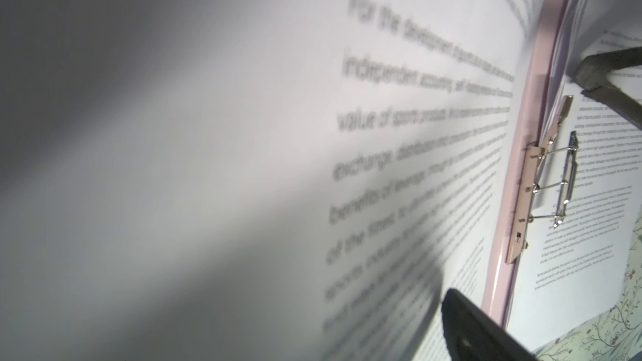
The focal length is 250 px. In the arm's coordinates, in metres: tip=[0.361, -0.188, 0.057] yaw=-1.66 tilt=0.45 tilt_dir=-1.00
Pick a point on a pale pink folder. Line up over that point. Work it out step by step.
Pale pink folder: at (499, 282)
Spot straight below the gripper: (290, 252)
Error right in the image ≈ 0.180 m
Error up in the image ≈ -0.066 m
Image right, in the arm's axes = (cos(yaw), sin(yaw)) = (cos(-1.66), sin(-1.66)) = (-0.089, -0.996)
Image up, in the arm's axes = (-sin(yaw), cos(yaw)) = (0.996, -0.089)
Move = error right × image right + error up × image up = 0.180 × (-0.089, -0.996) + (-0.066) × (0.996, -0.089) = (-0.082, -0.173) m
Goal = tip + move = (0.361, -0.188) + (-0.082, -0.173) = (0.279, -0.361) m
Length of the move = √((-0.082)² + (-0.173)²) = 0.191 m
Lined up already (within 0.02 m)? 0.191 ≥ 0.02, so no
